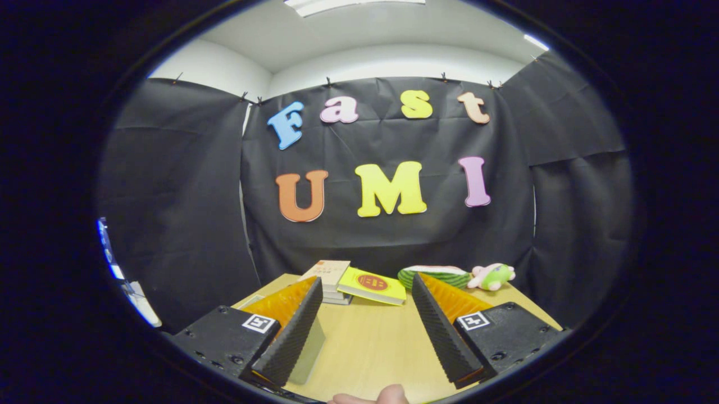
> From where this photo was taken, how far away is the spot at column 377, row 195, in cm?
101.4 centimetres
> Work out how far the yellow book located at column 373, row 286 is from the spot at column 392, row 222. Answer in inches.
17.3 inches
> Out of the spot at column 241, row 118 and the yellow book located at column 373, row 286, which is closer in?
the yellow book located at column 373, row 286
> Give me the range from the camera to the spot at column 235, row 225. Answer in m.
1.000 metres
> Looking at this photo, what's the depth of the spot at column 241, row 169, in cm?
108.9 centimetres
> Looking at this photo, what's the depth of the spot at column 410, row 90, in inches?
36.8 inches
